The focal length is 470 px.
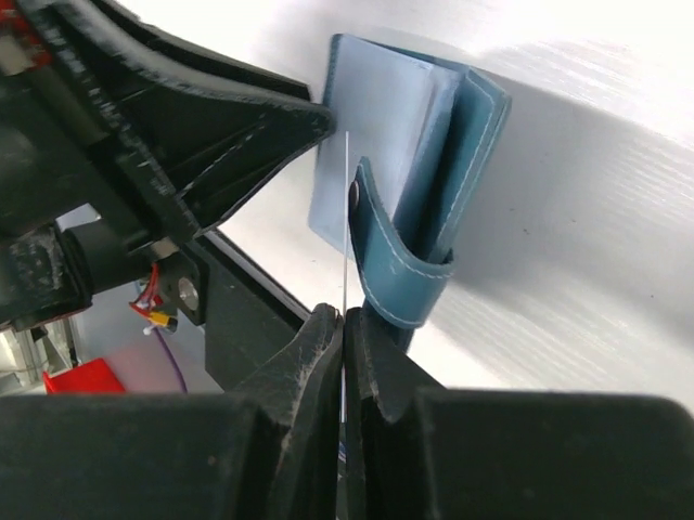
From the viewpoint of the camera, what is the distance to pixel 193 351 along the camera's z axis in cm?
46.4

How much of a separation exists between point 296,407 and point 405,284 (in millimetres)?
69

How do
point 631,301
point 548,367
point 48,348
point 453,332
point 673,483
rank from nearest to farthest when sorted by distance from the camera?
1. point 673,483
2. point 631,301
3. point 548,367
4. point 453,332
5. point 48,348

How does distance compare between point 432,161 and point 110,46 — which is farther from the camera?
point 432,161

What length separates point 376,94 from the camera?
0.618ft

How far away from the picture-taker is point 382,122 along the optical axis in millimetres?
188

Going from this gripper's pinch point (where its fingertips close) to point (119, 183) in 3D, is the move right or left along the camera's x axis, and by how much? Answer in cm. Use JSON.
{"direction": "left", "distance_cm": 8.2}

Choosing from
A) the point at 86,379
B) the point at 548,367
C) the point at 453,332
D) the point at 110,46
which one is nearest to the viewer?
the point at 110,46

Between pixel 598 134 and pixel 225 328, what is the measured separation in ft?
1.05

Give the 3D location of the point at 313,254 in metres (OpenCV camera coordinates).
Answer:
(-0.020, -0.004, 0.281)

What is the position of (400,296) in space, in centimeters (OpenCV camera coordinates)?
(1.6, 1.0, 13.5)

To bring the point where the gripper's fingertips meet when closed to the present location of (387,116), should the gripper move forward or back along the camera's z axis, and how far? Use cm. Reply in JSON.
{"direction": "forward", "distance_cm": 3.4}

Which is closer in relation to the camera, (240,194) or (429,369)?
(240,194)

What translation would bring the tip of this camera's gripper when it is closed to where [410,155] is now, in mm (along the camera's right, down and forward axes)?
(24, -56, 21)

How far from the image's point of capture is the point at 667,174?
144mm

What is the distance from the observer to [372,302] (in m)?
0.14

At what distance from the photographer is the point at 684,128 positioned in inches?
5.40

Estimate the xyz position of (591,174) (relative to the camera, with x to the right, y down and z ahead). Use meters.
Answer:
(0.084, -0.029, 0.159)

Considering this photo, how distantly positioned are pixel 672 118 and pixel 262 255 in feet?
0.80

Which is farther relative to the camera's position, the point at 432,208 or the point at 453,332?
the point at 453,332

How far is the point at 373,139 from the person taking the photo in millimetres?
195

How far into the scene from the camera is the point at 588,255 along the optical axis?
6.63 inches

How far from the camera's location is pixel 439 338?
0.23m

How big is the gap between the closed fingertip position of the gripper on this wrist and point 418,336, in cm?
10.2

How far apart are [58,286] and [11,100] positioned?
0.863 ft

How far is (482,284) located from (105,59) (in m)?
0.17

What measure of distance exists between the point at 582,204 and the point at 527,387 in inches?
3.37
